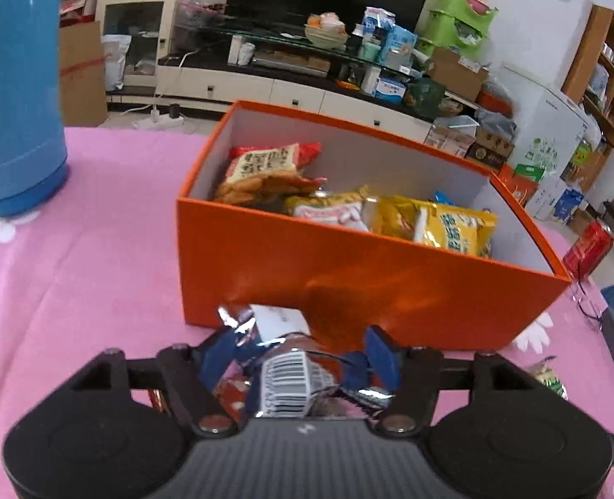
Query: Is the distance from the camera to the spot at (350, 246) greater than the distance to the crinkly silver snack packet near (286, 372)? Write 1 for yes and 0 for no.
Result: 1
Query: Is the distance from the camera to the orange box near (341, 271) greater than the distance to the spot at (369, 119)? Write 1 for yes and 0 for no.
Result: 0
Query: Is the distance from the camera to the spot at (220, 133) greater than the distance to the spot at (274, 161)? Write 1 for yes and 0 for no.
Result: 0
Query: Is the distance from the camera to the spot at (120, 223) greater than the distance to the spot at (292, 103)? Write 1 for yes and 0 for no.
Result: 0
